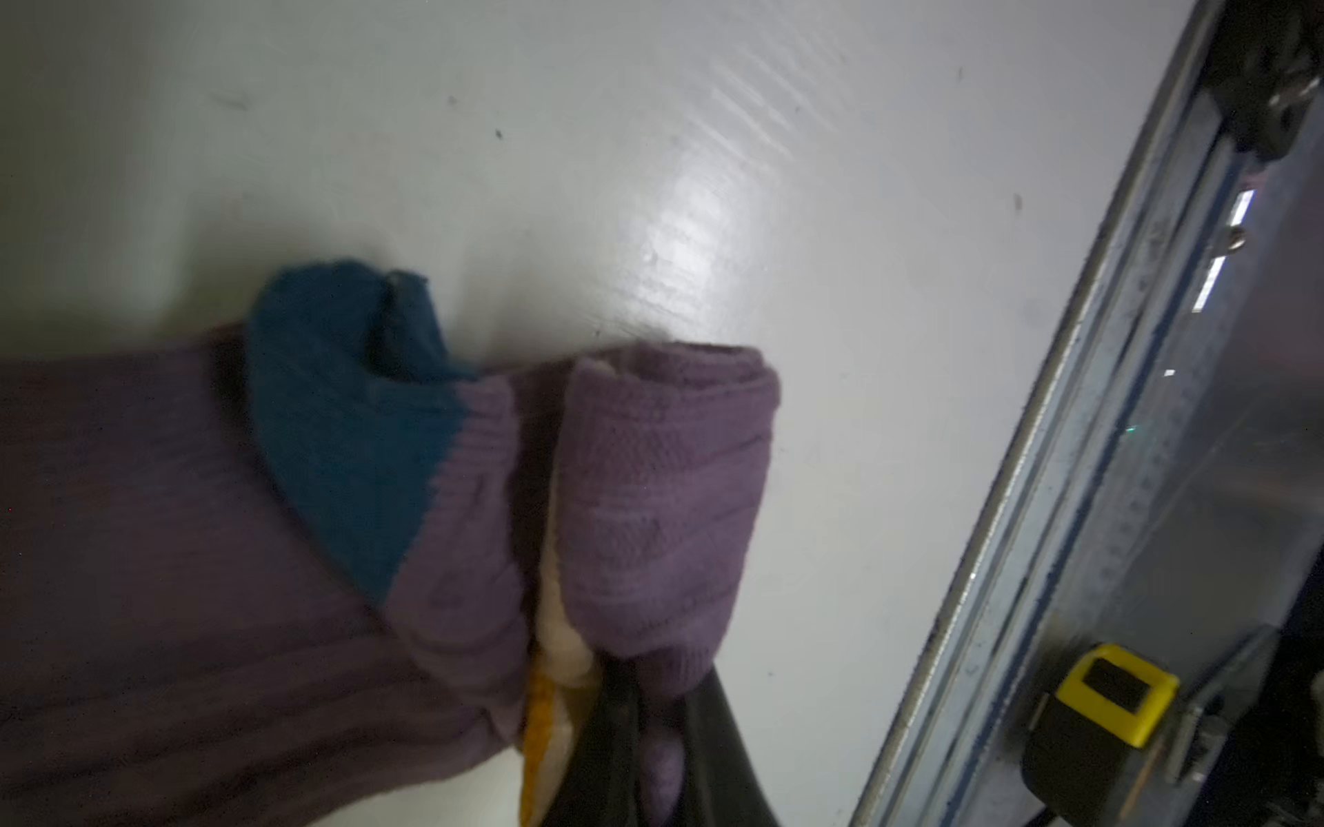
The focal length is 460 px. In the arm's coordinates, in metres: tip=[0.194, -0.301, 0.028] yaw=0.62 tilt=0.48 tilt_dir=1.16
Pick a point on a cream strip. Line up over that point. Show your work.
Cream strip: pixel (563, 635)
Going straight down, the gripper lands at: (623, 619)
Offset right in the image ≈ -0.018 m
Offset up in the image ≈ 0.018 m (measured parallel to the ground, though from here the point appears below the landing spot)
Image right, in the arm's axes = (cos(yaw), sin(yaw)) = (cos(0.62), sin(0.62)) = (0.814, 0.581)
Image up, in the arm's axes = (-sin(yaw), cos(yaw)) = (-0.581, 0.814)
Move = offset right × image right + offset up × image up = -0.018 × (0.814, 0.581) + 0.018 × (-0.581, 0.814) = (-0.025, 0.004) m
Goal = tip + move = (0.194, -0.301) + (-0.025, 0.004) = (0.169, -0.297) m
Distance to move = √((-0.025)² + 0.004²) = 0.025 m
Lined up already (within 0.02 m)? 0.025 ≥ 0.02, so no
